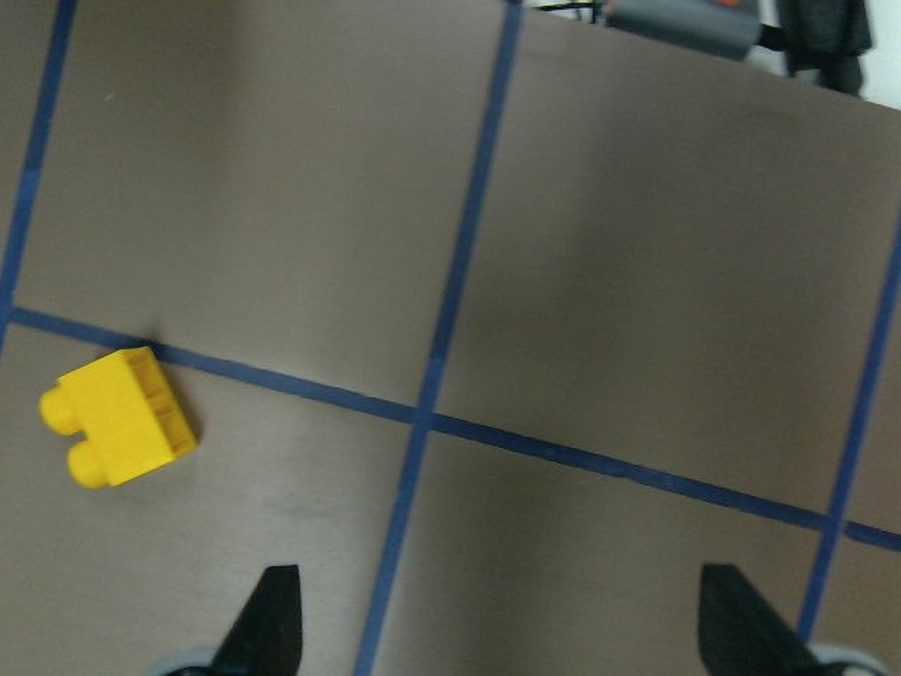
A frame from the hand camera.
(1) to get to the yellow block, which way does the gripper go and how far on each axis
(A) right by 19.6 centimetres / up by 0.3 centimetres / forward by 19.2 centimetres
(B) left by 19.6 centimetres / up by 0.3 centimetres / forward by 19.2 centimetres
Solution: B
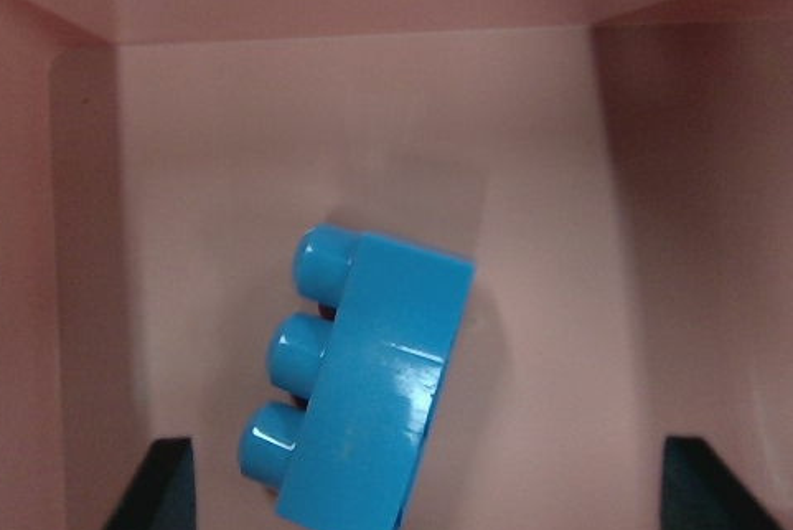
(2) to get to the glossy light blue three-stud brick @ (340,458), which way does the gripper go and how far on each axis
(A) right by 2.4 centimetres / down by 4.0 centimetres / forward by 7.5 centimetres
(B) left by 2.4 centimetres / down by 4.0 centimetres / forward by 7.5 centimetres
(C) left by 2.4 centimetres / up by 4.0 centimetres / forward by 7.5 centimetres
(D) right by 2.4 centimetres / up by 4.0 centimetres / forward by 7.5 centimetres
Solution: B
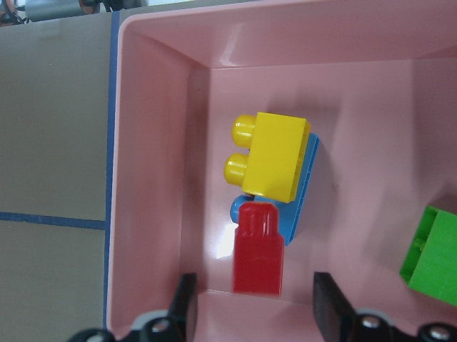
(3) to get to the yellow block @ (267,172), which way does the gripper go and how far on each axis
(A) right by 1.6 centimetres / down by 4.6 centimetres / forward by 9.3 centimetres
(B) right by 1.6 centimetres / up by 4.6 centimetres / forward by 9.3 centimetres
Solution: B
